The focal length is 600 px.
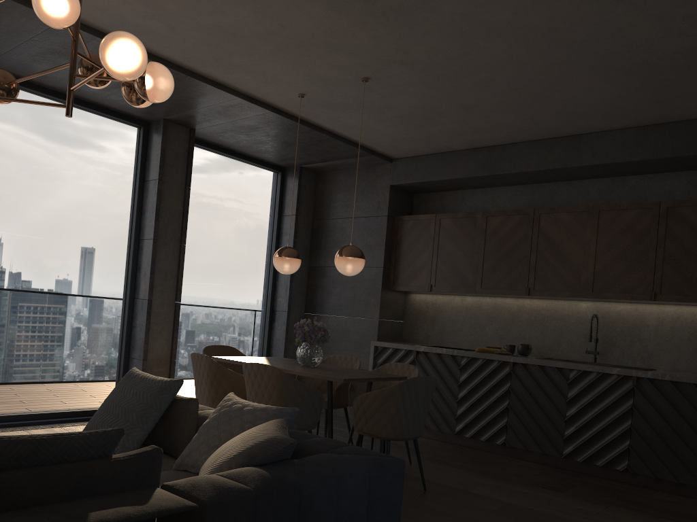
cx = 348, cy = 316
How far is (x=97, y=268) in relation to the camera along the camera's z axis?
5.83 metres

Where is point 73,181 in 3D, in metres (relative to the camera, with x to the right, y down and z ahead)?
(-2.56, -1.26, 5.61)

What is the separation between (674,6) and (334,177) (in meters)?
4.59

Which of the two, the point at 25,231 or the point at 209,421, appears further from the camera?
the point at 25,231

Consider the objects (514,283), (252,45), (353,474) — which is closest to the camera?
(353,474)

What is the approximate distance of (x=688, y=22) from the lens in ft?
11.4

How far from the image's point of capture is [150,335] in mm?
6016

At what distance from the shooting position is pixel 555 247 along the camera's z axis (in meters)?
5.76

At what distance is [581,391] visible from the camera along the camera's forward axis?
529 cm

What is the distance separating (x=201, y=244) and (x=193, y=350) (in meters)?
1.19

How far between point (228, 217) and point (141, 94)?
13.4ft

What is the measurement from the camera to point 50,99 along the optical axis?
541 cm

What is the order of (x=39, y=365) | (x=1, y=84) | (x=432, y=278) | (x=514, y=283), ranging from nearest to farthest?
(x=1, y=84), (x=39, y=365), (x=514, y=283), (x=432, y=278)

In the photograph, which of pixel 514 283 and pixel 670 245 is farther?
pixel 514 283

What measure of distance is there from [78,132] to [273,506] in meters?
4.82

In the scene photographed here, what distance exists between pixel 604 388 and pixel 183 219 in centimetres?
435

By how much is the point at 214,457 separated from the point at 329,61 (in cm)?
314

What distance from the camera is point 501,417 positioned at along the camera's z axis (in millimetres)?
5783

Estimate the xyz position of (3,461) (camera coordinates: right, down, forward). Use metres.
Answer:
(-0.97, 0.41, 1.68)

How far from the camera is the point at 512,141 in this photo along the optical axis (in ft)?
19.4

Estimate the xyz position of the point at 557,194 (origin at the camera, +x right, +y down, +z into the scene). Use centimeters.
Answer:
(213, -125, 613)

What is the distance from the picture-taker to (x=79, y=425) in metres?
5.50

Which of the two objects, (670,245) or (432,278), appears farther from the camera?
(432,278)
